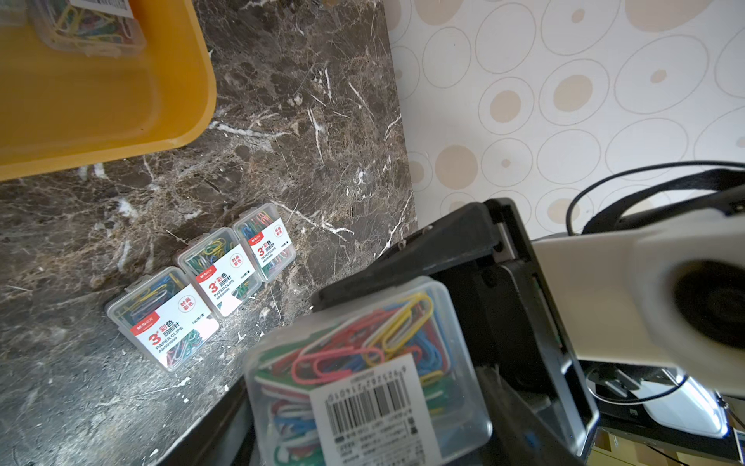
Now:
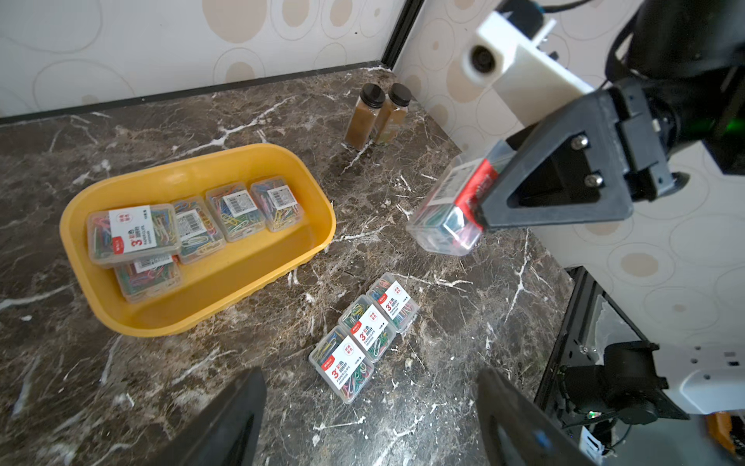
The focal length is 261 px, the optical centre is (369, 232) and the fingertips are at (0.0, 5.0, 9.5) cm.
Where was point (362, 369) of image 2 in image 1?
[200, 331]
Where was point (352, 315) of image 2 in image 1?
[205, 254]
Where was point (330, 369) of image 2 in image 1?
[148, 332]
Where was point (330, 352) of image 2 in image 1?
[152, 306]
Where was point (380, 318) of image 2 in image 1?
[246, 264]
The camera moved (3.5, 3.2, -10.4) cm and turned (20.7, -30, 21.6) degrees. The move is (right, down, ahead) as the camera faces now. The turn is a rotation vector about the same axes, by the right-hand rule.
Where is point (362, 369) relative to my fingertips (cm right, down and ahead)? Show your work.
In image 1: (200, 331)
Lens distortion: small
With the camera's turn undone = (200, 331) rotated by (-20.7, 30, -21.6) degrees = (403, 474)
Parallax in y = 474 - 369 = 105 px
Pixels from centre = 474 - 232 = 242 px
Depth = (focal length · move down - pixels from centre · move ahead) / parallax = (261 · 3.2 - 242 · (-10.4)) / 105 = (835.2 - (-2516.8)) / 105 = 3352 / 105 = 31.9 cm
Right of the camera ≈ -0.8 cm
Down from the camera ≈ 15.7 cm
From the fingertips = (right, down, depth) - fingertips = (-0.8, 15.7, 31.9) - (0.0, 5.0, 9.5) = (-0.8, 10.7, 22.4) cm
If I closed now, would that point be between the fingertips? no
